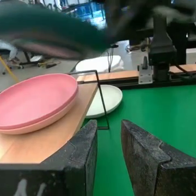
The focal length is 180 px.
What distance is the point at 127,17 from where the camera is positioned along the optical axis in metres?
0.252

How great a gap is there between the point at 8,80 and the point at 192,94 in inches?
140.62

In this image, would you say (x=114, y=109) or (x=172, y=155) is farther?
(x=114, y=109)

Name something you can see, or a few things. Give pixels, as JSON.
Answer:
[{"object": "teal plate", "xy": [46, 33]}]

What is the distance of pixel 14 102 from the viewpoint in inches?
14.82

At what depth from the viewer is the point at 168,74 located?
64.1cm

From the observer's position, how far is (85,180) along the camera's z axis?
6.1 cm

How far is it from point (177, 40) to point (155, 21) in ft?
1.084

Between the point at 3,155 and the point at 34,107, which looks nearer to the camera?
the point at 3,155

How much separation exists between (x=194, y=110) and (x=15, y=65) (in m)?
4.273

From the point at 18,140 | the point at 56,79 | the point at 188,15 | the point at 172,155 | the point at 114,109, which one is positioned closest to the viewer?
the point at 172,155

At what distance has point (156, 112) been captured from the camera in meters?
0.523

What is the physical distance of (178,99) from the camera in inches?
21.66

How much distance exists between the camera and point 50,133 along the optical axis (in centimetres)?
30.6

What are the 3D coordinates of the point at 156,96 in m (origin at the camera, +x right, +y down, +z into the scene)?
(0.195, -0.004, 0.593)

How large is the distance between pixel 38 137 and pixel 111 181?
7.02 inches

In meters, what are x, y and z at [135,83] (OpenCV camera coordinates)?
(0.141, -0.055, 0.675)

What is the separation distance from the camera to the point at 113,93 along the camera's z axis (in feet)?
2.125
